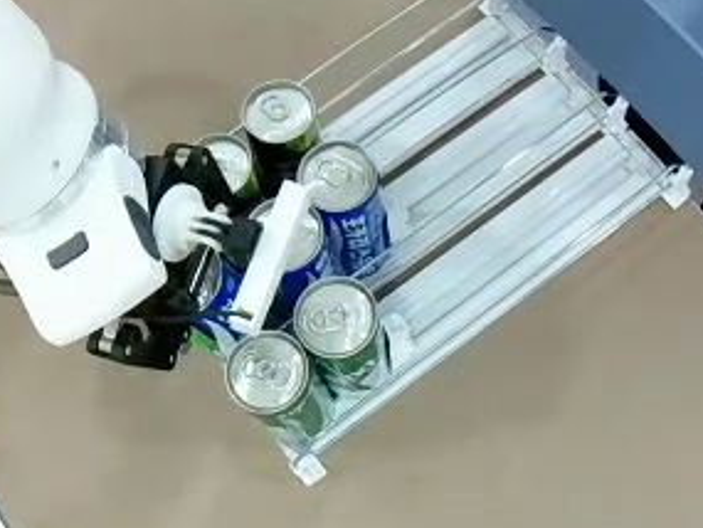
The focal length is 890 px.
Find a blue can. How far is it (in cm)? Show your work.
Pixel: (339, 178)
Opposite edges: (321, 218), (377, 193)
Size in pixels = √((377 - 321)² + (218 - 193)²) = 61 px
Actual size ≈ 4.0 cm
Distance from the camera = focal length × actual size / size in pixels = 890 × 4.0 / 61 = 58.4 cm
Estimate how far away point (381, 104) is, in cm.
72.7
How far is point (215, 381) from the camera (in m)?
0.691
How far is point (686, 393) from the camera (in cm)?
63.6
